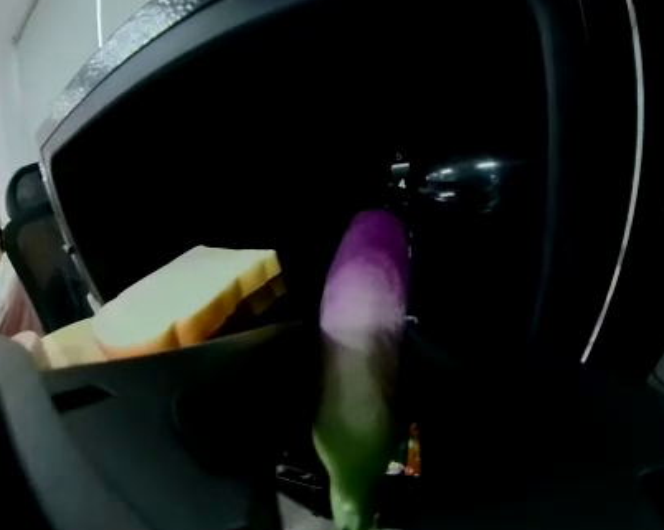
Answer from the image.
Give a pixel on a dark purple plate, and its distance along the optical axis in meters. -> I'd need a view that shows the dark purple plate, and this one doesn't.
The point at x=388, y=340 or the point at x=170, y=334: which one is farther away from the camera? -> The point at x=170, y=334.
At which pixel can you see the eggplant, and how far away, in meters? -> x=362, y=350, 0.100m
